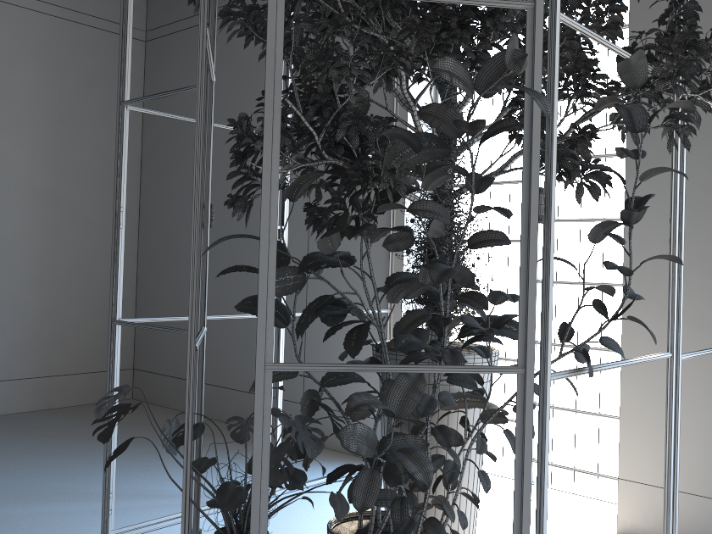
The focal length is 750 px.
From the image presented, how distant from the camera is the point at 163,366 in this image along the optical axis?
7.52m

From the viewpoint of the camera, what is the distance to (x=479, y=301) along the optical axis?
231cm

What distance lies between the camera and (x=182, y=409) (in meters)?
7.30

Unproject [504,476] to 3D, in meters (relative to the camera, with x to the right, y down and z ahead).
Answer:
(1.05, 1.48, 5.35)

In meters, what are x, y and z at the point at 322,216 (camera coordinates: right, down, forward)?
(-0.14, -0.21, 3.07)

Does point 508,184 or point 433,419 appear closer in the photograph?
point 433,419

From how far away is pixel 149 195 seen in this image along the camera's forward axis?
775cm

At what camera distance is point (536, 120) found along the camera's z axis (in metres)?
2.25

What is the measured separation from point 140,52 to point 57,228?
2071 millimetres

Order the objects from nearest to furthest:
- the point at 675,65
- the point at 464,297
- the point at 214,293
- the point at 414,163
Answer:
the point at 464,297
the point at 675,65
the point at 414,163
the point at 214,293

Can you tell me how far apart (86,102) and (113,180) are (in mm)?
810

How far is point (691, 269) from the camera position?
13.2ft

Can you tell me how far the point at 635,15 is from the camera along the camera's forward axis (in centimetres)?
424

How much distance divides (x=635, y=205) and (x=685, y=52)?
0.82 meters

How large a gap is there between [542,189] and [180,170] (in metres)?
5.67

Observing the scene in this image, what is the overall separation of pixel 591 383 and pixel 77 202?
5.10m

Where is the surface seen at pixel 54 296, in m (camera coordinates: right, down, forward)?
(-2.90, 0.28, 7.20)

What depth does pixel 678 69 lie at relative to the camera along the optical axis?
279 cm

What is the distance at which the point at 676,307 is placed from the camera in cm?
317

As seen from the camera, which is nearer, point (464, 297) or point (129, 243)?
point (464, 297)

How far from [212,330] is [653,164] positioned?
4.29 m

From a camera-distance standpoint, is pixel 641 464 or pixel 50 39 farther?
pixel 50 39

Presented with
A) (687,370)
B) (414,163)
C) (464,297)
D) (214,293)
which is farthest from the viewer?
(214,293)
